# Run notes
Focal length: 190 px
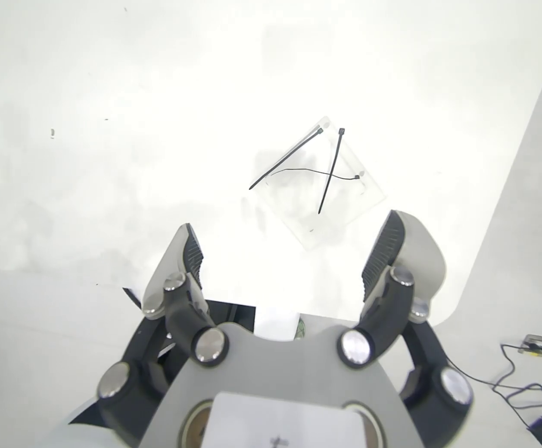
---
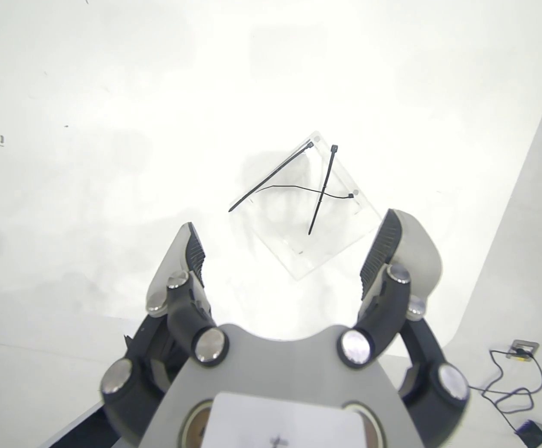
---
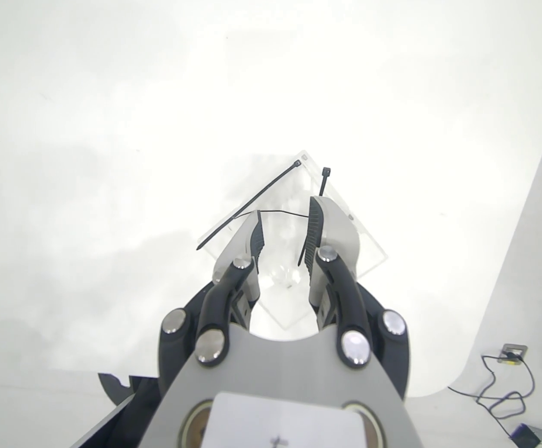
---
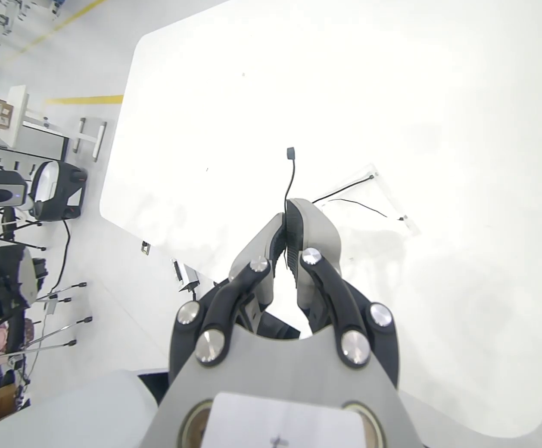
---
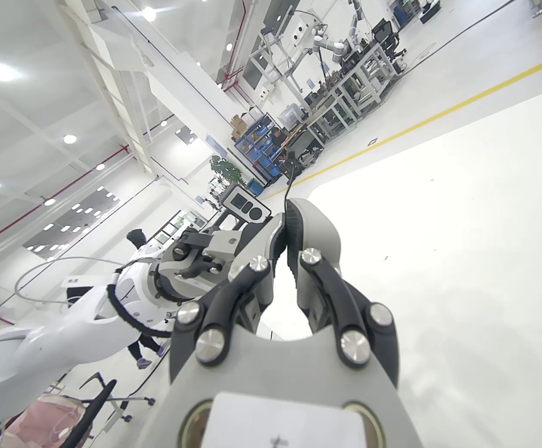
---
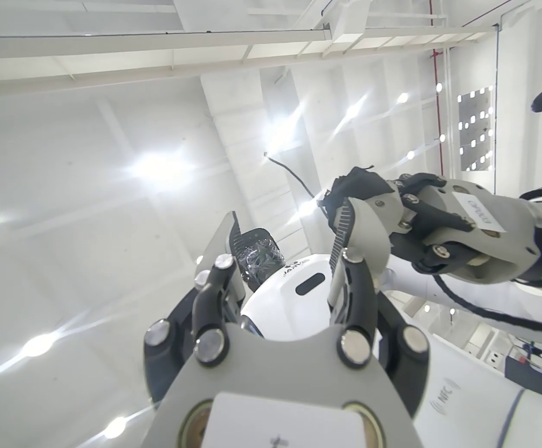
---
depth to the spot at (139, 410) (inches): 109
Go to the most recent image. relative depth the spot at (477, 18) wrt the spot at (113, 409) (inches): 16
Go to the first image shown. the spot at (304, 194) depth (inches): 9
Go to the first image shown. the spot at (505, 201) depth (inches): 29
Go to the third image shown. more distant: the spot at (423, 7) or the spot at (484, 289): spot at (484, 289)
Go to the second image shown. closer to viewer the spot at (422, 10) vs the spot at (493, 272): spot at (422, 10)
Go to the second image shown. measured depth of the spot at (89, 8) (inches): 7
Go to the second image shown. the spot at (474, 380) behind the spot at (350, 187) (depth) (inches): 34
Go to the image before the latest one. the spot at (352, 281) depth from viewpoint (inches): 14
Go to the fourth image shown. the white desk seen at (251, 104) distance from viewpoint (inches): 14
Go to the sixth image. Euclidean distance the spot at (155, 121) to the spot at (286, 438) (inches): 111
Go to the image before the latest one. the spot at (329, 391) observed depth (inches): 2
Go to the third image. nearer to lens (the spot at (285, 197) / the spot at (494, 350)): spot at (285, 197)
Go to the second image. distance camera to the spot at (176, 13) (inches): 6
